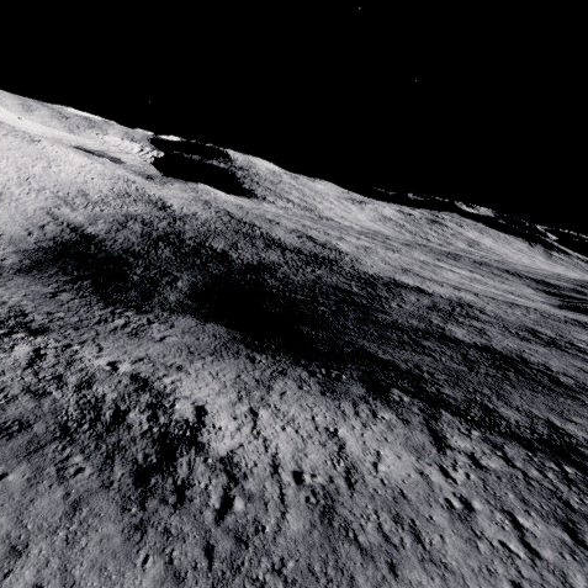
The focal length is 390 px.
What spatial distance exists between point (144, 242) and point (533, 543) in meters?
67.7

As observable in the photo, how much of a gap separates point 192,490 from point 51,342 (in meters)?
19.4

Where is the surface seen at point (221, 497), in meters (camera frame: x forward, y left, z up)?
(13.11, 2.49, -6.85)

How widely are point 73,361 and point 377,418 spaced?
1839 cm

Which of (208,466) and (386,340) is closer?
(208,466)

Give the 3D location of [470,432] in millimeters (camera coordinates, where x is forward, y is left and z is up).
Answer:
(22652, -9615, -7651)

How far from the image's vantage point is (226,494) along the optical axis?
13.3 metres

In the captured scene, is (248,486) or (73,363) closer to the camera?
(248,486)

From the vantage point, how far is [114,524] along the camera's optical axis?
1085 centimetres

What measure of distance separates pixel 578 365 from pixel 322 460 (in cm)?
3573

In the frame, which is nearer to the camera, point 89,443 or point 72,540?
point 72,540

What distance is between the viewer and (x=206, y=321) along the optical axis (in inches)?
1606

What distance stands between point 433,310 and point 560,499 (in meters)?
39.6

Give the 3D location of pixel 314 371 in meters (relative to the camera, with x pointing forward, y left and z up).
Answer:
(28.93, -1.41, -5.69)

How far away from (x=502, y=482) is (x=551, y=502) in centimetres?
179

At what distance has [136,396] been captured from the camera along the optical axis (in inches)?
778

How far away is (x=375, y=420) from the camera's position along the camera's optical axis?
868 inches

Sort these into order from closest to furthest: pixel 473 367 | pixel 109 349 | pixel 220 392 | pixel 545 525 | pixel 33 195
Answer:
pixel 545 525
pixel 220 392
pixel 109 349
pixel 473 367
pixel 33 195

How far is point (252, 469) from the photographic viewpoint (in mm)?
15172

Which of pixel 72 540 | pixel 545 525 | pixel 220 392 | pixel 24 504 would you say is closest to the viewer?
pixel 72 540

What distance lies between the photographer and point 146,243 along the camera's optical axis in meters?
68.9

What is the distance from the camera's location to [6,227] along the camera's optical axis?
59732 millimetres

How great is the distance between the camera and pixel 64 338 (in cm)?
2807
